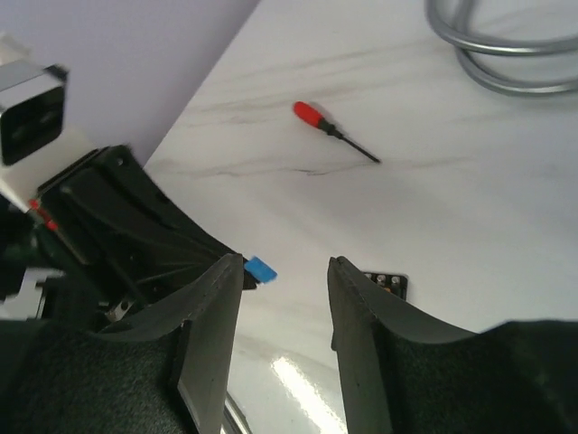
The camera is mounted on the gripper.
Input: How far must the jaws travel forward to reach the level of the red-handled screwdriver at x=334, y=131 in cm?
Output: 30.4
Input: In the left-right direction, how far is the red-handled screwdriver at x=334, y=131 from the fingers in cm? Count left as positive.
Output: -6.1
